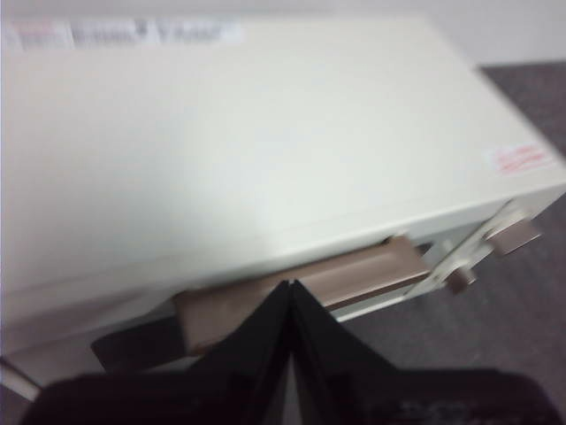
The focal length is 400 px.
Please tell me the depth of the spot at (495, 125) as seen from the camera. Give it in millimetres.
Approximately 290 mm.
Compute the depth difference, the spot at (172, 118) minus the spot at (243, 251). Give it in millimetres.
Approximately 44 mm.
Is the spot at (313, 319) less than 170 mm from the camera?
Yes.
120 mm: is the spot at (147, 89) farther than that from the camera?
Yes.
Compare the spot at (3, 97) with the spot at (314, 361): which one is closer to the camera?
The spot at (314, 361).
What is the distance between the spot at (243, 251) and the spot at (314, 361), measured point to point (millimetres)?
Approximately 111 mm.
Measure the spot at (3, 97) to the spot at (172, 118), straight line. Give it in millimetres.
Approximately 90 mm.
